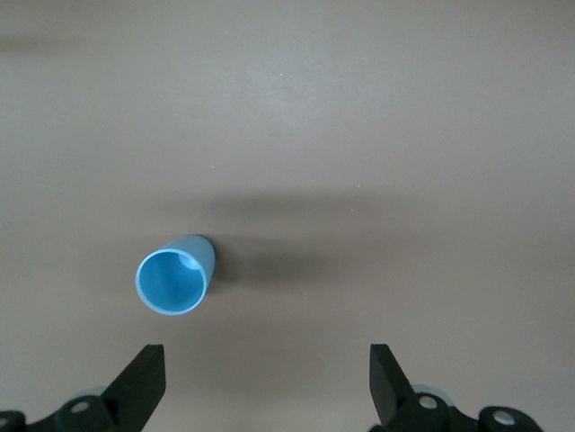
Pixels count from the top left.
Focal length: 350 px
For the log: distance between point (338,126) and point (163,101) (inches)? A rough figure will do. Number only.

9

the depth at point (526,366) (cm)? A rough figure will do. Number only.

53

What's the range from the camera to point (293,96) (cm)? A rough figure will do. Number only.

43

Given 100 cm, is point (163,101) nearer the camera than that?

Yes

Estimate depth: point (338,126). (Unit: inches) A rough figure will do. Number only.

17

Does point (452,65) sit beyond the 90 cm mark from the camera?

No

